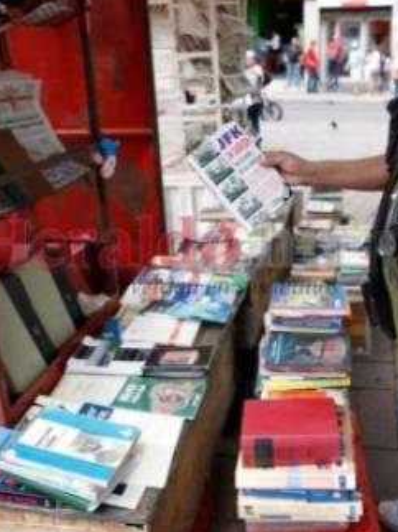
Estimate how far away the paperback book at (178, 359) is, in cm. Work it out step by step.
Edge pixels: (145, 361), (210, 361)
True size ~ 24.0 cm
Apparent size = 210 - 145 = 65 px
Focal length ~ 560 px
Distance from the camera = focal length * true size / apparent size = 560 * 24.0 / 65 = 206.8 cm
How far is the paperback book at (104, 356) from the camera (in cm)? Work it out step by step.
Edge pixels: (71, 354), (148, 358)
True size ~ 29.5 cm
Apparent size = sqrt((148 - 71)**2 + (358 - 354)**2) = 77 px
Distance from the camera = focal length * true size / apparent size = 560 * 29.5 / 77 = 214.5 cm
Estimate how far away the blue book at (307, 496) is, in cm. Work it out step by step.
Edge pixels: (242, 496), (358, 496)
True size ~ 35.0 cm
Apparent size = 358 - 242 = 116 px
Distance from the camera = focal length * true size / apparent size = 560 * 35.0 / 116 = 169.0 cm
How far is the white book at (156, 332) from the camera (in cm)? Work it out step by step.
Edge pixels: (122, 329), (200, 329)
True size ~ 31.9 cm
Apparent size = 200 - 122 = 78 px
Distance from the camera = focal length * true size / apparent size = 560 * 31.9 / 78 = 229.0 cm
